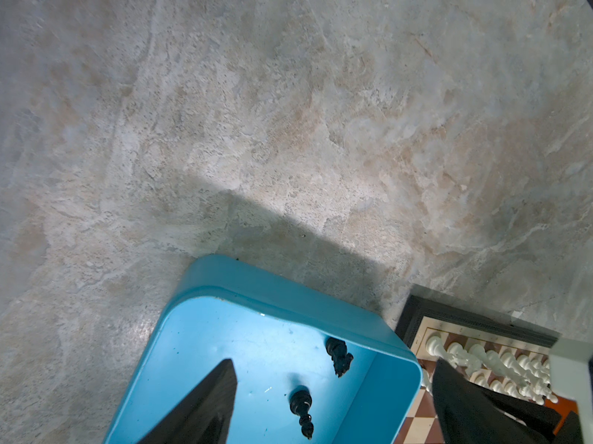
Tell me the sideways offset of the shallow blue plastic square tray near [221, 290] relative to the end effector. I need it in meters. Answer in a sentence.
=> The off-center distance of the shallow blue plastic square tray near [221, 290] from the gripper centerline is 0.058 meters left.
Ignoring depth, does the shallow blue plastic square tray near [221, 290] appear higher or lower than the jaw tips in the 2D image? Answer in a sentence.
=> In the 2D image, the shallow blue plastic square tray near [221, 290] appears higher than the jaw tips.
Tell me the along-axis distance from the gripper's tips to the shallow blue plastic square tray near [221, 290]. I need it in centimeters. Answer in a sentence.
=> Only counting the approach direction, the shallow blue plastic square tray near [221, 290] is forward of the fingertip plane by 4.5 centimeters.
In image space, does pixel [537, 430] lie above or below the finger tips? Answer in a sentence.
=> In the image, pixel [537, 430] is below the finger tips.
